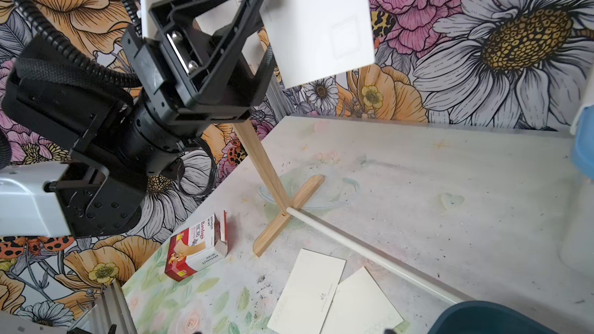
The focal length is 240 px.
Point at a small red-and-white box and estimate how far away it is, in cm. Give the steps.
Position in the image: (199, 245)
Edge pixels: (166, 264), (225, 232)
Span in pixels = √((225 - 166)² + (264 - 232)²) = 67 px
Real span ≈ 15.2 cm
Depth = focal length · real span / span in pixels = 240 · 15.2 / 67 = 54.4 cm
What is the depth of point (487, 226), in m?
0.361
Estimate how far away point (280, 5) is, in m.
0.172
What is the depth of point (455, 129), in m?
0.497
